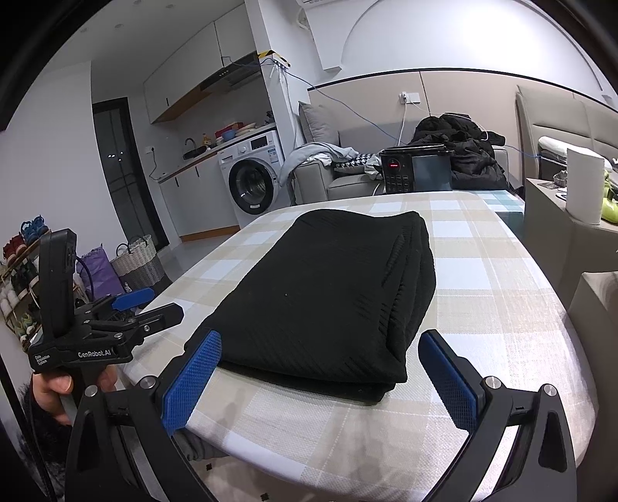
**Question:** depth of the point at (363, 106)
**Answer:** 188.8 centimetres

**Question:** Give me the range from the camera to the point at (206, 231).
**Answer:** 270.2 centimetres

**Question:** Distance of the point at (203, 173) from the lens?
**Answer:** 225.2 centimetres

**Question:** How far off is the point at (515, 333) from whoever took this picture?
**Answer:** 18.0 centimetres

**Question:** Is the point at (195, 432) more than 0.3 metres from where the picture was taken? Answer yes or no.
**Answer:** No

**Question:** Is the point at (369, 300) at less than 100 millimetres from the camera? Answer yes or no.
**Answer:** No

